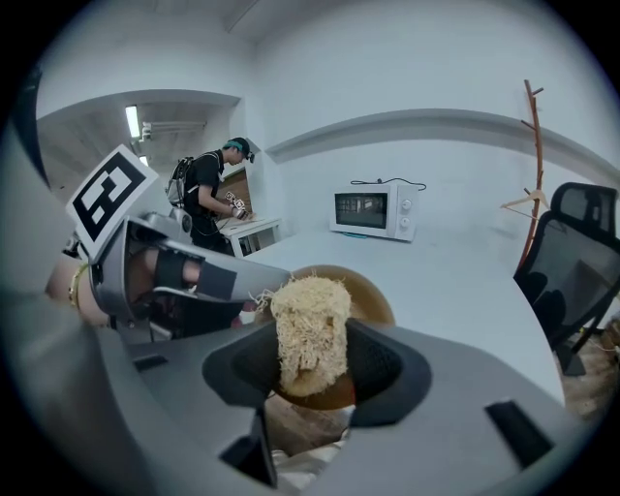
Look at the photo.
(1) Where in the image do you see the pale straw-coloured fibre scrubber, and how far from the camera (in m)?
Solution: x=308, y=329, 0.09 m
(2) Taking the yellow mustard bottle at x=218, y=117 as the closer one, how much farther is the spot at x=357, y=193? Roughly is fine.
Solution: I can't see the yellow mustard bottle here.
